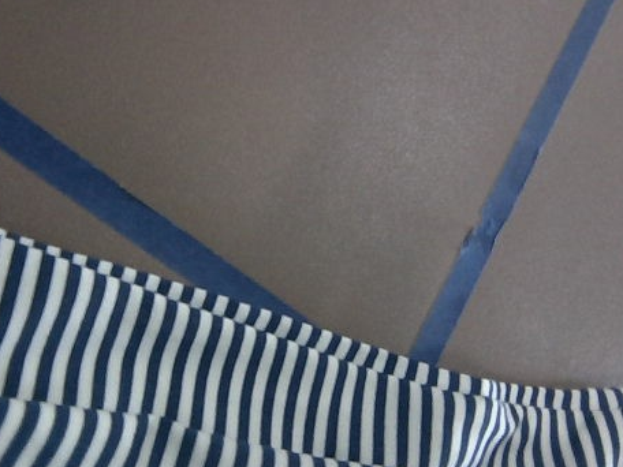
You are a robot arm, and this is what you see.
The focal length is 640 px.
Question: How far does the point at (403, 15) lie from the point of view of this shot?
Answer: Maybe 19.3 cm.

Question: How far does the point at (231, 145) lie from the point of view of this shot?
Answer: Maybe 16.8 cm.

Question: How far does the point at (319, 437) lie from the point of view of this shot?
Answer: Maybe 16.8 cm.

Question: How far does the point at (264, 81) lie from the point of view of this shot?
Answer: Maybe 17.3 cm.

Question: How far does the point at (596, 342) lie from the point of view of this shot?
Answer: Maybe 21.7 cm.

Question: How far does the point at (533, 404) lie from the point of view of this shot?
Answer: Maybe 20.3 cm.

